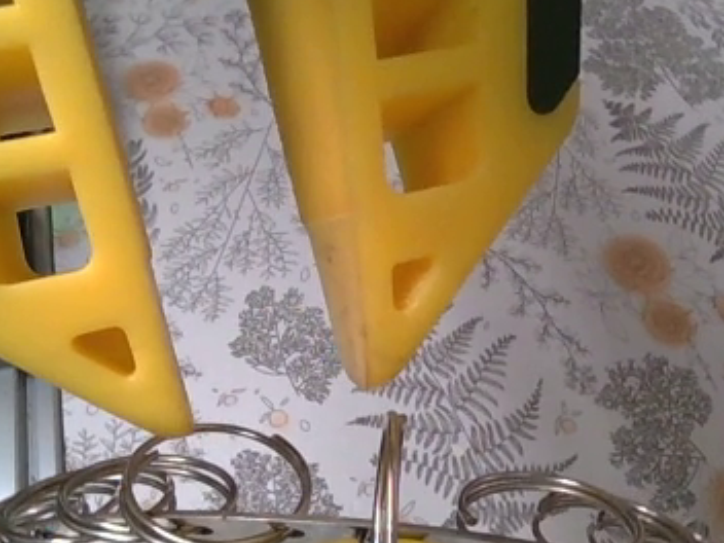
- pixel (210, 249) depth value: 455 mm
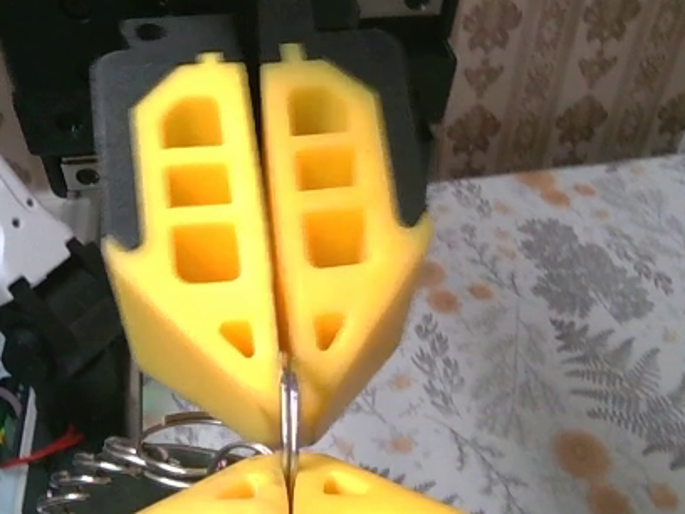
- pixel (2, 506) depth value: 447 mm
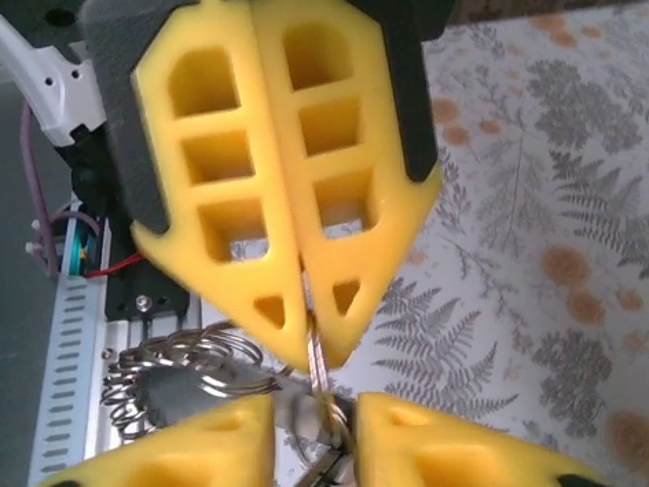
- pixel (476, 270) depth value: 480 mm
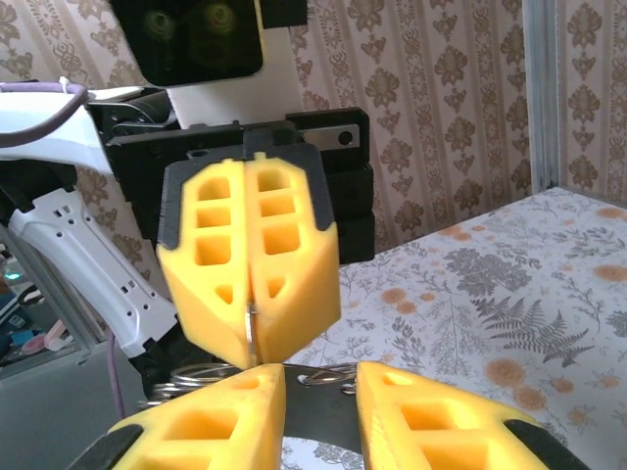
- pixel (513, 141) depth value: 817 mm
